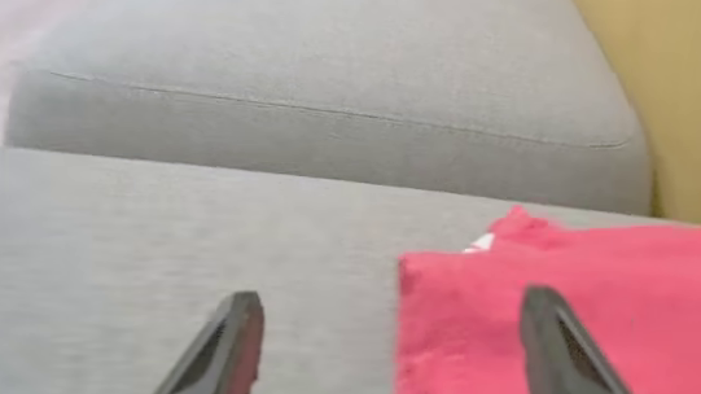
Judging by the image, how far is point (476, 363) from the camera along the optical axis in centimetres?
19.1

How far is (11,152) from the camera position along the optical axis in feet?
1.098

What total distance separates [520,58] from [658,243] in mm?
377

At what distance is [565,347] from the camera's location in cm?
9.0

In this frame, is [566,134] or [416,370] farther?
[566,134]

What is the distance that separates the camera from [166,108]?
1.686 feet

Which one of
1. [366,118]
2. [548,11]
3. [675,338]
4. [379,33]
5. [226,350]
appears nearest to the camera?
[226,350]

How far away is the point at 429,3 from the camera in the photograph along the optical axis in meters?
0.659

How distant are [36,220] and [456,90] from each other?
1.127 ft

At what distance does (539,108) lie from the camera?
522 mm

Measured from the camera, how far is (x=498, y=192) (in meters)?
0.500

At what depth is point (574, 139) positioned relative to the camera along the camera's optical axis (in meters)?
0.512

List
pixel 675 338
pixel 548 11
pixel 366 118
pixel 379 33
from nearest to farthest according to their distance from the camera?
pixel 675 338 < pixel 366 118 < pixel 379 33 < pixel 548 11

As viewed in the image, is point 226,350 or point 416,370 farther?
point 416,370

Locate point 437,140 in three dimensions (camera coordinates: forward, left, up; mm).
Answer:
(504, -68, 44)

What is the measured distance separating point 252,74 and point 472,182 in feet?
0.641

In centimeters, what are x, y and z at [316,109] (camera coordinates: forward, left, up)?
(51.0, 2.6, 6.7)

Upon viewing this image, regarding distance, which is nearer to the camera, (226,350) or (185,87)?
(226,350)

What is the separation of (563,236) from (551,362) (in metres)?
0.171

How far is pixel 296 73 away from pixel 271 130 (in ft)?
0.177

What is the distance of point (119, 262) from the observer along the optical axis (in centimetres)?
25.7

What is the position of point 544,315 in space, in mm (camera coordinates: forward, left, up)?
(98, -31, -19)

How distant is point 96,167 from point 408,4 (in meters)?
0.386
